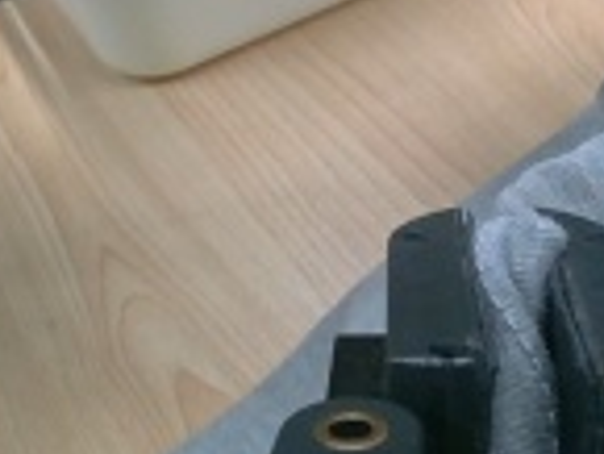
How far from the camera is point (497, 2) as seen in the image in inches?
17.07

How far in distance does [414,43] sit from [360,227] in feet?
0.39

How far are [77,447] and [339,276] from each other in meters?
0.10

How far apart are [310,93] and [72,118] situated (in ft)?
0.35

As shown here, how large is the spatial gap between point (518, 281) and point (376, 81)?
31.7cm

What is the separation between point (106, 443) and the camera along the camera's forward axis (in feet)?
0.98

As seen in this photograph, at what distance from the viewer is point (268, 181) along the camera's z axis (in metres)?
0.37

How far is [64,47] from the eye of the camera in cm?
46.8

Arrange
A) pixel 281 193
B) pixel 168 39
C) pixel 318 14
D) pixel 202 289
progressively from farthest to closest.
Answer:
pixel 318 14 > pixel 168 39 > pixel 281 193 > pixel 202 289

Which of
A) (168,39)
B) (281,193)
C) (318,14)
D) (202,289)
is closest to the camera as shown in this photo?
(202,289)

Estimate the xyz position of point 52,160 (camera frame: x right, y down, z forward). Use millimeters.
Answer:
(-105, -29, 406)

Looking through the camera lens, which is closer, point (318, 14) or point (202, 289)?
point (202, 289)

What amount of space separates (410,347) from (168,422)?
23.4 centimetres

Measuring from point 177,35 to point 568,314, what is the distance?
352 mm

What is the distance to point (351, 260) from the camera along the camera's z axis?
334mm

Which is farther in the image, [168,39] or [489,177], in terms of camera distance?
[168,39]

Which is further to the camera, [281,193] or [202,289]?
[281,193]

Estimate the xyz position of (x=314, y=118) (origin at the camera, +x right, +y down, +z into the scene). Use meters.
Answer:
(0.007, -0.047, 0.395)

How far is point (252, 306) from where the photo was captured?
0.33 meters

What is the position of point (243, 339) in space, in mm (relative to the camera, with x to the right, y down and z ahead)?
(-19, 39, 318)

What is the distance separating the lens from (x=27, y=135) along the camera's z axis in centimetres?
42.2

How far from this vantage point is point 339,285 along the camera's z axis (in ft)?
1.07

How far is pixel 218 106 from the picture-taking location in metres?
0.41
